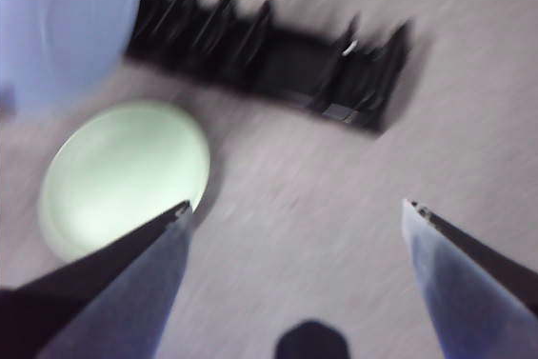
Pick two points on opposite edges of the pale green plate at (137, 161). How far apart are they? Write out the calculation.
Actual size ≈ 21.5 cm
Opposite edges: (38, 206), (203, 137)
Size in the image = √((203 − 38)² + (206 − 137)²) = 179 px
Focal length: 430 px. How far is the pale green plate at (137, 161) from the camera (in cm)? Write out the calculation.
Depth = focal length × actual size ÷ size in the image = 430 × 21.5 ÷ 179 = 51.6 cm
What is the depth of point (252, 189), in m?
0.499
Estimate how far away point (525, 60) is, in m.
0.523
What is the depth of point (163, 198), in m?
0.505
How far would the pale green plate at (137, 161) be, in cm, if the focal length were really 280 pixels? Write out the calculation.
Depth = focal length × actual size ÷ size in the image = 280 × 21.5 ÷ 179 = 33.6 cm
